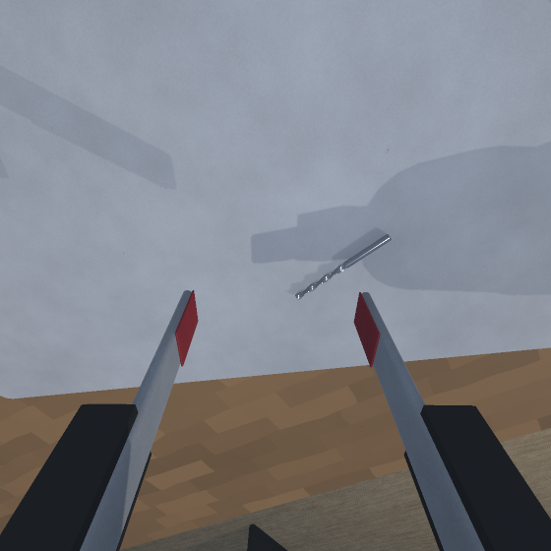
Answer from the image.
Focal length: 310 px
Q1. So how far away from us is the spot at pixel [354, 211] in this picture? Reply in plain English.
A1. Looks like 171 mm.

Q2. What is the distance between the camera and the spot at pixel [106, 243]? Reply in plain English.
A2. About 186 mm.

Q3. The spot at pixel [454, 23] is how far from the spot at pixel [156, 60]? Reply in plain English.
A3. It's about 132 mm.

